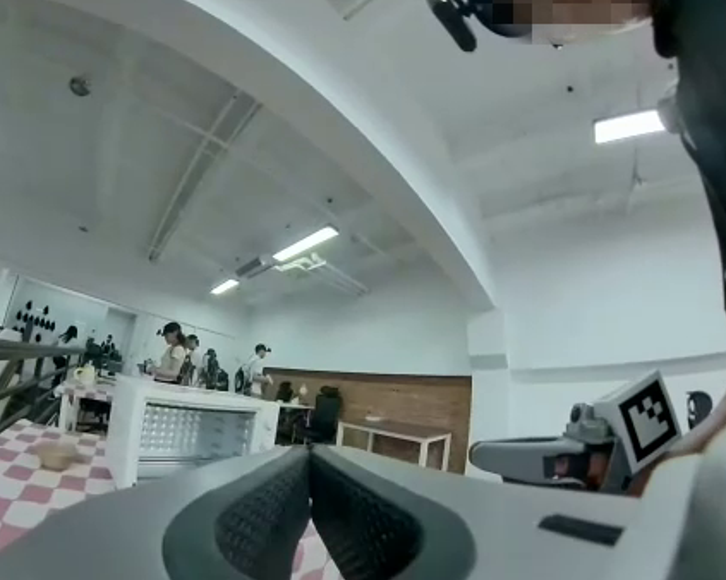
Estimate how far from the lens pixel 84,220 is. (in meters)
Maybe 3.138 meters.

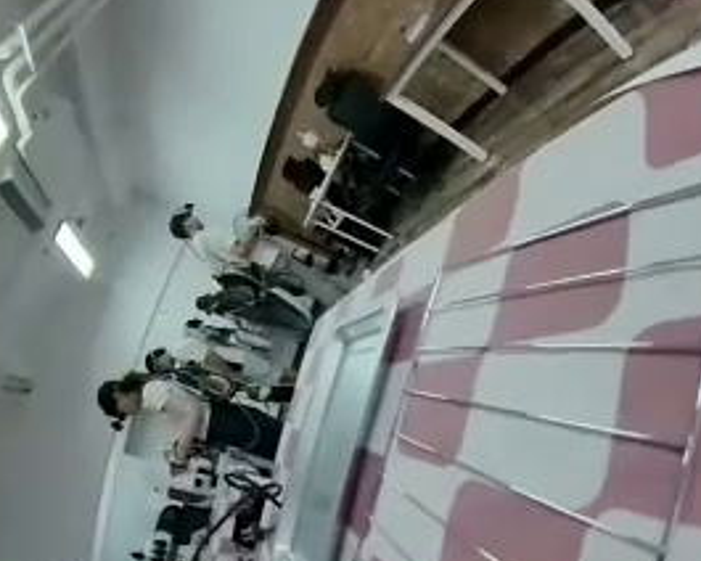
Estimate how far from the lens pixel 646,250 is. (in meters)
Maybe 0.122 meters.

